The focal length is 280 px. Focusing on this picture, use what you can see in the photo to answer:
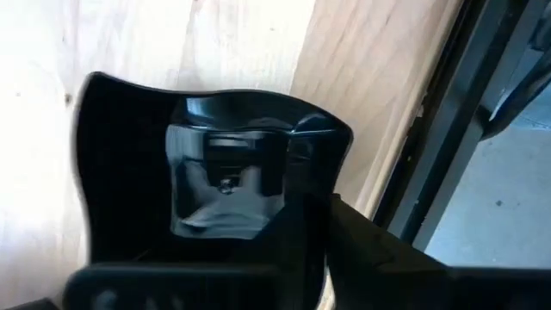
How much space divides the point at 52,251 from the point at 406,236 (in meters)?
0.186

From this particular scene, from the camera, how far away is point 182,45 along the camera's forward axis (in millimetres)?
120

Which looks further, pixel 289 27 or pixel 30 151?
pixel 30 151

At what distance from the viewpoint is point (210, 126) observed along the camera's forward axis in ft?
0.375

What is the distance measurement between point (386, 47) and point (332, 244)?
0.083 metres

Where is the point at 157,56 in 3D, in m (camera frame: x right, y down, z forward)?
(-0.053, -0.045, 0.122)

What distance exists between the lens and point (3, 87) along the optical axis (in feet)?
0.431

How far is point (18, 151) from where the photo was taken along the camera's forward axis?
139 mm

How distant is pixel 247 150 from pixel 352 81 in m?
0.053

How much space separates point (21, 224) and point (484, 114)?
23.1cm

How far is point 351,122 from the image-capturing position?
4.81 inches

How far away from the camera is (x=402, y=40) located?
4.44 inches

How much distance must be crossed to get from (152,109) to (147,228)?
0.189 feet

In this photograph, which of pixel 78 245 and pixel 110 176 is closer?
pixel 110 176

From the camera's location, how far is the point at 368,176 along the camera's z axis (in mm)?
127

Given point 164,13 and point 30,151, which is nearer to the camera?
point 164,13

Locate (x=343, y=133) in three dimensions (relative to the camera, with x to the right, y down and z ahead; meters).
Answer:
(0.028, -0.010, 0.120)

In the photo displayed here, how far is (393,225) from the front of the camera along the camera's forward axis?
13.0 cm

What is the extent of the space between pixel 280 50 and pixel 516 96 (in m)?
0.090

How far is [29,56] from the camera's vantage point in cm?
12.7

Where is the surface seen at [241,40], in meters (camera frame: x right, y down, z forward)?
(-0.015, -0.050, 0.118)
